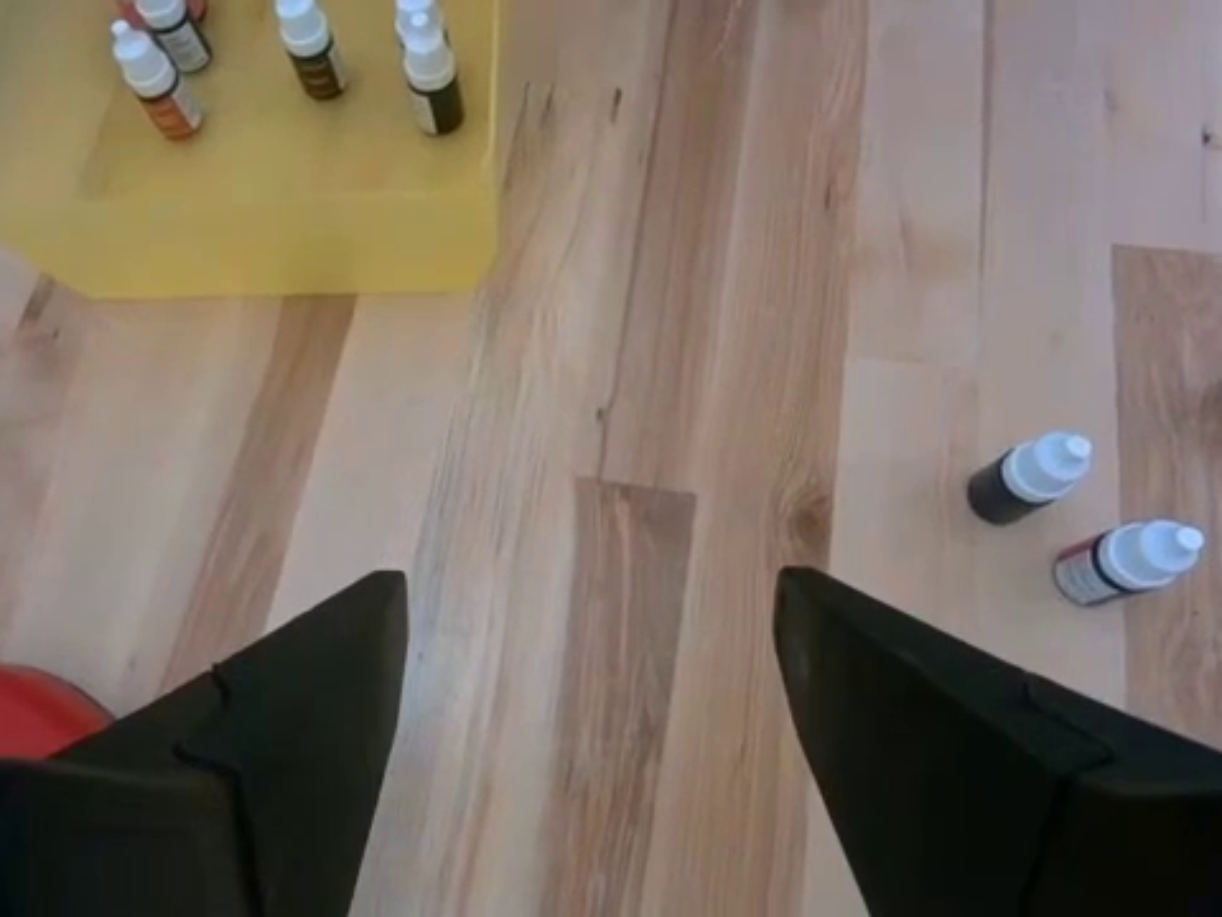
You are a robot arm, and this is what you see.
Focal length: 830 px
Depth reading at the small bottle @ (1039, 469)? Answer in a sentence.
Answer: The small bottle @ (1039, 469) lies at roughly 8.9in from the camera.
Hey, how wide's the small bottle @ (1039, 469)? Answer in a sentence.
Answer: For the small bottle @ (1039, 469), the width is 0.7in.
